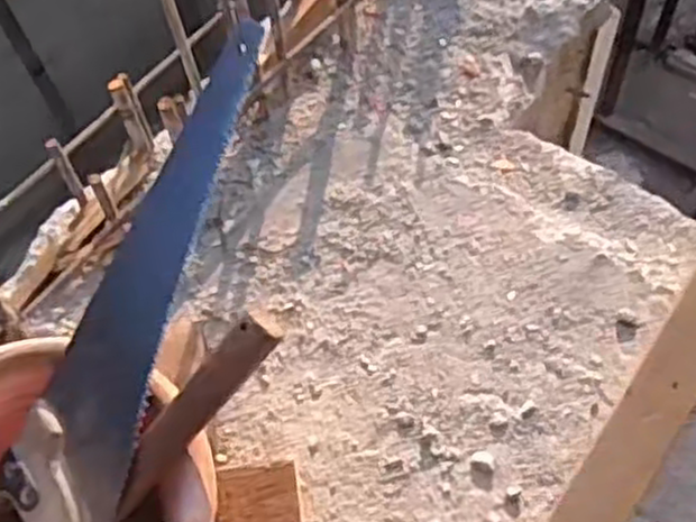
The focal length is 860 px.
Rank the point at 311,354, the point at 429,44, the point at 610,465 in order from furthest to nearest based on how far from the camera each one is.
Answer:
the point at 429,44 → the point at 311,354 → the point at 610,465

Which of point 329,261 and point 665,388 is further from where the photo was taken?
point 329,261

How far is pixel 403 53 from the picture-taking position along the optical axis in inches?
41.54

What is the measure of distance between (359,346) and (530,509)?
21.9 cm

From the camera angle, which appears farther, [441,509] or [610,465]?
[441,509]

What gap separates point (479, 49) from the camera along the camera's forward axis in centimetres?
105.8

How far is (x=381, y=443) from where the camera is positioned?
809 mm

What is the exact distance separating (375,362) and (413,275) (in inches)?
4.04

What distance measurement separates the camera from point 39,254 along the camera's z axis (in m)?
0.940

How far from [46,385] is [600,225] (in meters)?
0.584

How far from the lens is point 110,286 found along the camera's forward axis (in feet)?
2.179

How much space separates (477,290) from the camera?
874 mm

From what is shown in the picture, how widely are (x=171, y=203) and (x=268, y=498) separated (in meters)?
0.271

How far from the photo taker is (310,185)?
94.6cm

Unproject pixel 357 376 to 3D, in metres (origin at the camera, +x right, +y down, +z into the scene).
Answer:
(0.009, 0.112, 0.842)

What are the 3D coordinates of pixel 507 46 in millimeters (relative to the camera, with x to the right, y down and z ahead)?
(198, -266, 1061)

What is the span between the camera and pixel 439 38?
106.7 centimetres

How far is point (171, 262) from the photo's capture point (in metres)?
0.647

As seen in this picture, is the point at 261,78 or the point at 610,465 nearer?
the point at 610,465

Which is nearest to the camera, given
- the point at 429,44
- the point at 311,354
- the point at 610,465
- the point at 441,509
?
the point at 610,465

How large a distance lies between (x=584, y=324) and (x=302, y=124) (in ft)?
1.265

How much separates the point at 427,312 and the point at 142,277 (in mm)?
325

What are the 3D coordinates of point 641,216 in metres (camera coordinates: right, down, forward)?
(0.317, -0.049, 0.935)
